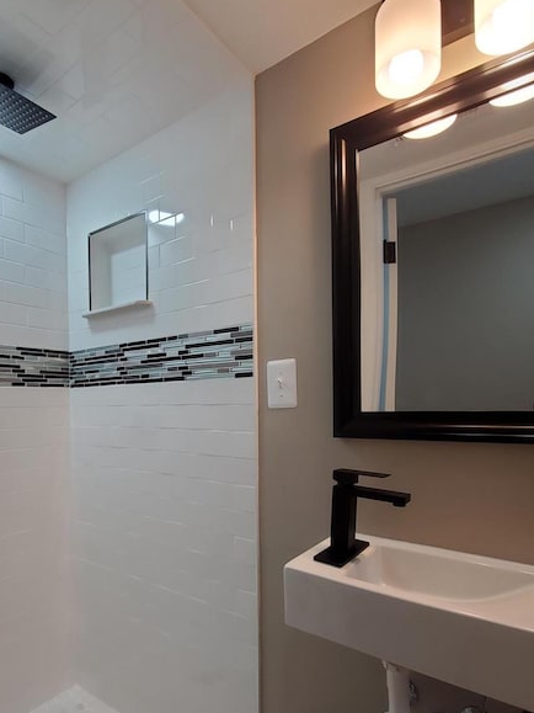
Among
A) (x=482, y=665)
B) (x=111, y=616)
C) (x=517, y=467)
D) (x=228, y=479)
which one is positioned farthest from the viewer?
(x=111, y=616)

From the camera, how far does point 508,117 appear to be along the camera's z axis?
3.04 ft

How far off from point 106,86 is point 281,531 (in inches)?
56.3

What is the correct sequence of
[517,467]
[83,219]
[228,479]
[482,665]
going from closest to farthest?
[482,665] < [517,467] < [228,479] < [83,219]

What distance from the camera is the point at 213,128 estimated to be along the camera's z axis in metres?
1.39

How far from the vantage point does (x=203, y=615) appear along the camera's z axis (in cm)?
121

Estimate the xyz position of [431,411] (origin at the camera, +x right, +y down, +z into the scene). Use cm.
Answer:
(38, 14, 91)

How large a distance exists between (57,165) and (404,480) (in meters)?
1.77

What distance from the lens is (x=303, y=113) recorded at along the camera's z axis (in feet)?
4.00

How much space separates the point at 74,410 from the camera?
174 cm

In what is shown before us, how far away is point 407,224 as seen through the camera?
1019mm

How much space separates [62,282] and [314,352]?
4.21 ft

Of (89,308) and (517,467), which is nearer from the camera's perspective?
(517,467)

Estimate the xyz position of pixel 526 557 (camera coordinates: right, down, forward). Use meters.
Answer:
(0.54, 0.42, 0.79)

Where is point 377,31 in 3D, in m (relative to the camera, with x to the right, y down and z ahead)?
(0.24, -0.71, 1.03)

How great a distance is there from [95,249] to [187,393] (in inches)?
32.2

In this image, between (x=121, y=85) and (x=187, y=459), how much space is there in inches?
45.9

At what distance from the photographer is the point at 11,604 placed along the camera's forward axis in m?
1.44

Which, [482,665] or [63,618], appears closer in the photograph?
[482,665]

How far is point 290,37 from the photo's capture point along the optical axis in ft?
3.99

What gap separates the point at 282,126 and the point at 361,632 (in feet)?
4.27

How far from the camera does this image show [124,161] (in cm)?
164

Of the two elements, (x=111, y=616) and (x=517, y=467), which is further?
(x=111, y=616)
